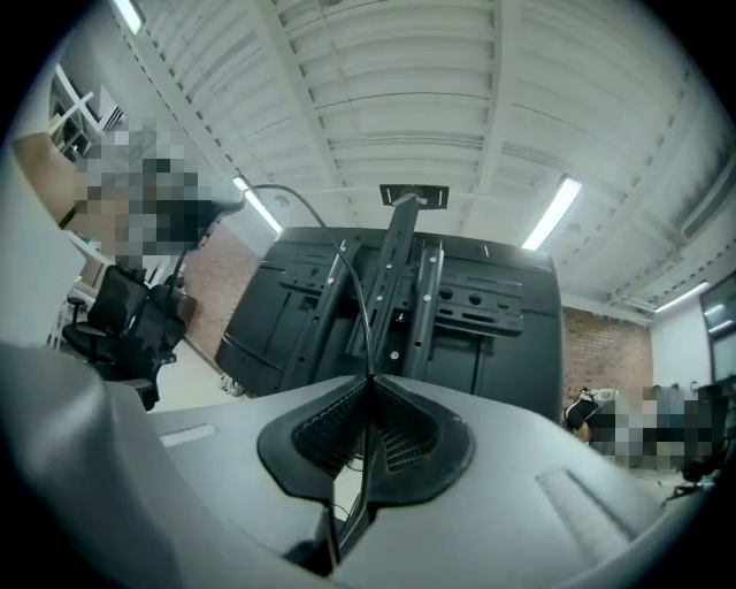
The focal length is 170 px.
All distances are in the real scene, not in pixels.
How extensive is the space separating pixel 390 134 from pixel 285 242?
1.336 metres

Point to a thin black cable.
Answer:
(338, 249)

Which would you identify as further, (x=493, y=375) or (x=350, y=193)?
(x=350, y=193)

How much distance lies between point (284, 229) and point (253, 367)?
639mm

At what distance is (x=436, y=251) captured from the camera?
364mm

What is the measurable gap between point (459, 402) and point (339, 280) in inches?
13.93

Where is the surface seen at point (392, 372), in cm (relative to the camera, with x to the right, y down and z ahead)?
(5.0, 17.9, 36.5)

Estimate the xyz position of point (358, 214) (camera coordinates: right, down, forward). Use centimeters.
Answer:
(-16.5, -105.9, 223.0)

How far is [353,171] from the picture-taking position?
1634mm

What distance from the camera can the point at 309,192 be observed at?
1792 mm

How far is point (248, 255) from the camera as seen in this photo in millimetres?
3451

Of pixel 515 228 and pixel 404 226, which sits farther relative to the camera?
pixel 515 228

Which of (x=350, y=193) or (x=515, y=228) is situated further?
(x=350, y=193)

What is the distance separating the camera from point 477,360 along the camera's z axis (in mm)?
365

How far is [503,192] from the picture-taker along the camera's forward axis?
51.02 inches

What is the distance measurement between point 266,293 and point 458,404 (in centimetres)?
68.8

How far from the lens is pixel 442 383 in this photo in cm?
36.0

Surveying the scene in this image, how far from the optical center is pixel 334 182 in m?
1.647
